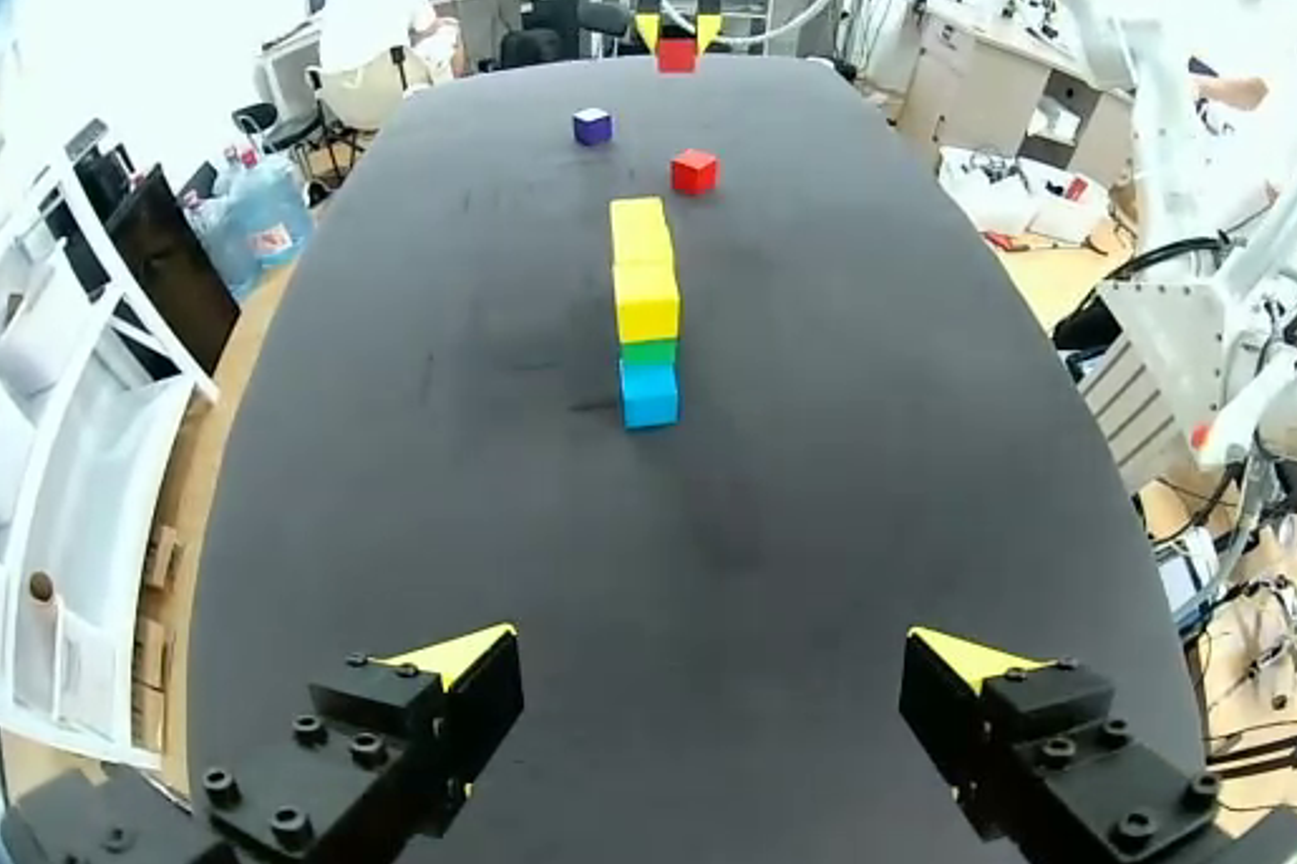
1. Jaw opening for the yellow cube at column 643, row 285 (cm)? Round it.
Probably around 3 centimetres.
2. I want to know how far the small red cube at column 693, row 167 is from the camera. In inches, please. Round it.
Estimated at 17 inches.
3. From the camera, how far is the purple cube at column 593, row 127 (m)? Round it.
About 0.48 metres.
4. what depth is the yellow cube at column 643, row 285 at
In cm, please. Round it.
26 centimetres from the camera.
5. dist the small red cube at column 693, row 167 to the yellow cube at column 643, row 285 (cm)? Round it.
Best guess: 24 centimetres.
